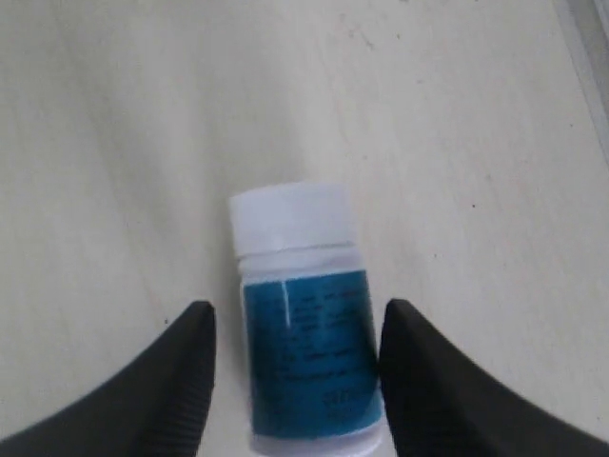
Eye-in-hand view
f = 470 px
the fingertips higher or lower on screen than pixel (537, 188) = Lower
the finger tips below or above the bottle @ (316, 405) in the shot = Above
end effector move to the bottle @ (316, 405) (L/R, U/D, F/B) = Right by 0.1 inches, down by 0.3 inches and back by 0.7 inches
